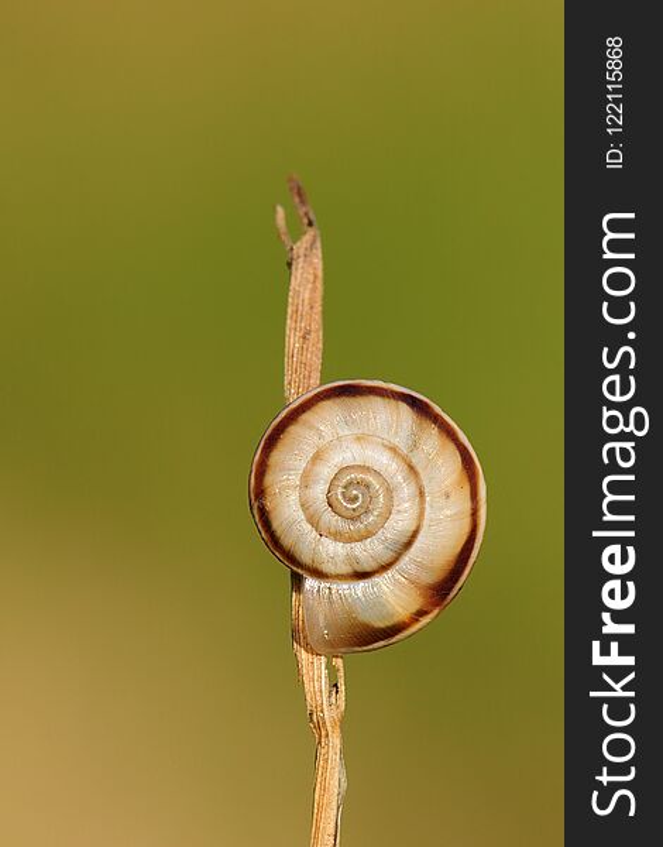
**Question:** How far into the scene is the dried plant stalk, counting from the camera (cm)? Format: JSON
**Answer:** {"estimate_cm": 8.3}

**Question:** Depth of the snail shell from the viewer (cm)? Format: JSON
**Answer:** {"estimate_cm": 8.3}

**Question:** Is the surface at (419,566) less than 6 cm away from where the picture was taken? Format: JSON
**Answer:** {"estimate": false}

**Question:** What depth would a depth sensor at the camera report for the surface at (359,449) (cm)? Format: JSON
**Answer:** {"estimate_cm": 8.3}

